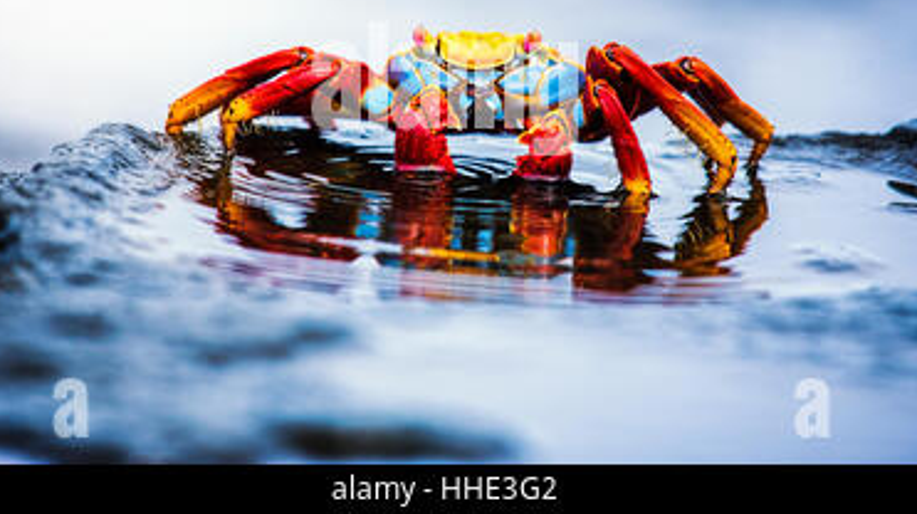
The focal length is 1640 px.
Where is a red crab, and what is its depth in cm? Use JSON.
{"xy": [493, 102], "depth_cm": 52.7}
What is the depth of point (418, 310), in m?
0.386
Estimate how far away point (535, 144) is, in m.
0.508
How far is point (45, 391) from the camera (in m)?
0.346
